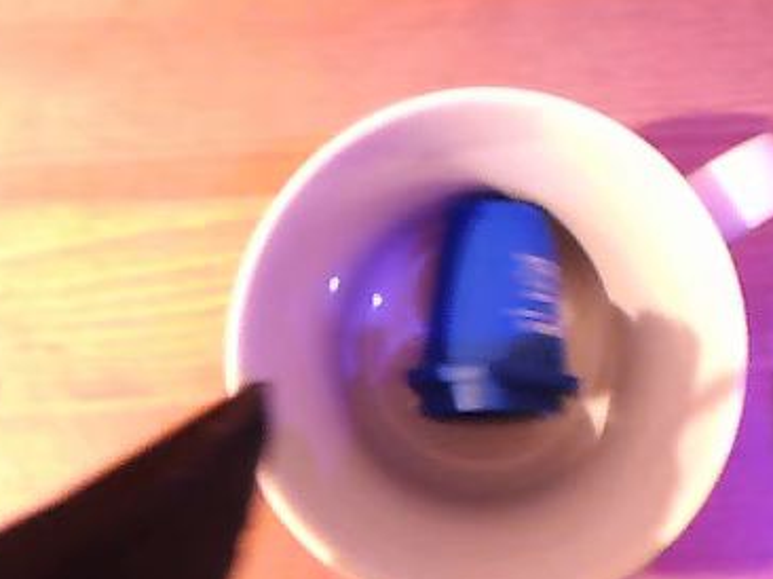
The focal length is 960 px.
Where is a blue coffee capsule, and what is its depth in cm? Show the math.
Pixel: (491, 364)
Endpoints: (494, 197), (494, 415)
Size in the image = 415 - 197 = 218 px
Actual size: about 4.5 cm
Depth = focal length * actual size / size in the image = 960 * 4.5 / 218 = 19.8 cm
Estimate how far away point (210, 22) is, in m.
0.245
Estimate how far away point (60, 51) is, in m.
0.243
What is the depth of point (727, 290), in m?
0.155
